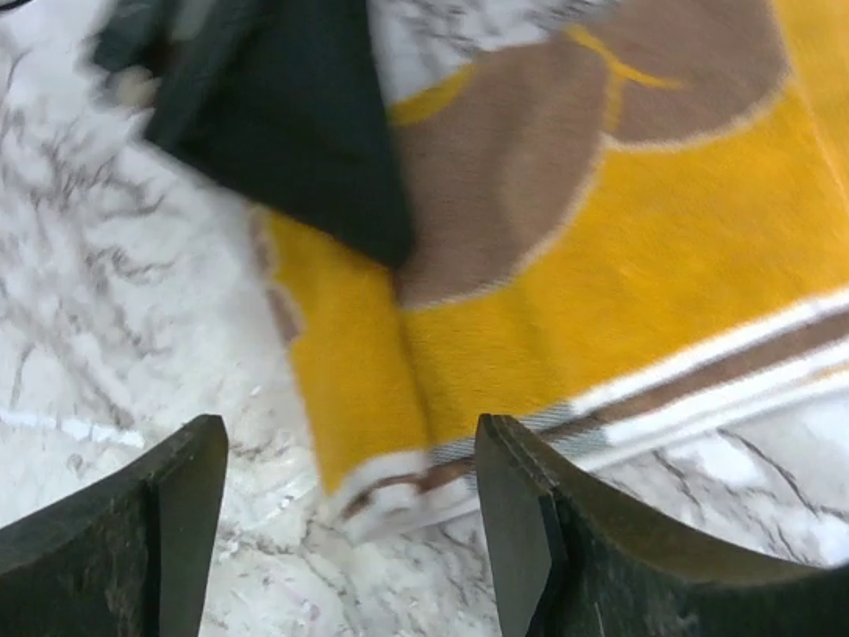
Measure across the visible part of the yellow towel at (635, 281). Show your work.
True span ≈ 13.4 cm
Edges: (554, 36), (686, 434)
Apparent span = √((686 - 554)² + (434 - 36)²) = 419 px
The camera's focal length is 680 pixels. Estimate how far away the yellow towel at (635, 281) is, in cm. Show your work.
Depth = focal length · true span / apparent span = 680 · 13.4 / 419 = 21.7 cm
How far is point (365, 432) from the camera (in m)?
0.196
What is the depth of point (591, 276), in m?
0.212
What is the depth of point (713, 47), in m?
0.210
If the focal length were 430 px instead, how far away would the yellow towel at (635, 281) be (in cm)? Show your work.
Depth = focal length · true span / apparent span = 430 · 13.4 / 419 = 13.8 cm
